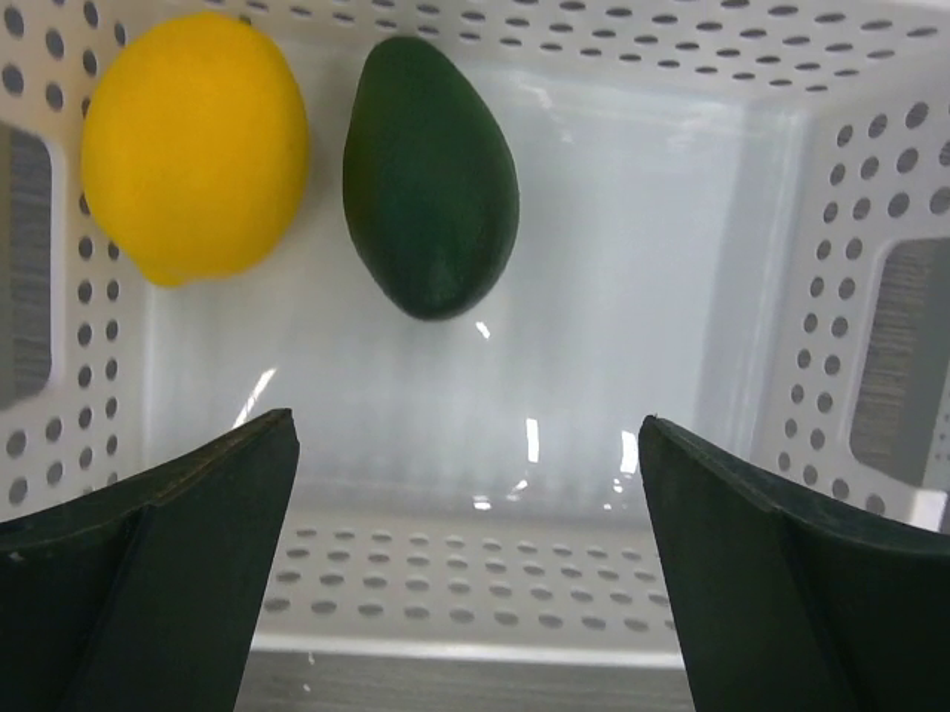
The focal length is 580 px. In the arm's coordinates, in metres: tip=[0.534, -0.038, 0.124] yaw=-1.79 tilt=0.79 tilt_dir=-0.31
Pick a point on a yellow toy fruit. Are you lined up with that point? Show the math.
Yellow toy fruit: at (196, 141)
Spot straight below the gripper: (447, 375)
Offset right in the picture ≈ -0.076 m
Offset up in the picture ≈ 0.076 m
Picture right, in the arm's axes = (cos(yaw), sin(yaw)) = (cos(-1.79), sin(-1.79)) = (-0.217, -0.976)
Picture up, in the arm's axes = (-sin(yaw), cos(yaw)) = (0.976, -0.217)
Move = offset right × picture right + offset up × picture up = -0.076 × (-0.217, -0.976) + 0.076 × (0.976, -0.217) = (0.091, 0.058) m
Target = tip + move = (0.534, -0.038) + (0.091, 0.058) = (0.625, 0.020) m
Length of the move = √(0.091² + 0.058²) = 0.108 m
Lined up (within 0.02 m)? 0.108 ≥ 0.02, so no
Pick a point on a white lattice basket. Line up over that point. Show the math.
White lattice basket: at (734, 162)
Spot straight below the gripper: (447, 375)
Offset right in the picture ≈ 0.119 m
Offset up in the picture ≈ 0.091 m
Picture right, in the arm's axes = (cos(yaw), sin(yaw)) = (cos(-1.79), sin(-1.79)) = (-0.217, -0.976)
Picture up, in the arm's axes = (-sin(yaw), cos(yaw)) = (0.976, -0.217)
Move = offset right × picture right + offset up × picture up = 0.119 × (-0.217, -0.976) + 0.091 × (0.976, -0.217) = (0.063, -0.136) m
Target = tip + move = (0.534, -0.038) + (0.063, -0.136) = (0.597, -0.174) m
Length of the move = √(0.063² + (-0.136)²) = 0.150 m
Lined up already (within 0.02 m)? 0.150 ≥ 0.02, so no
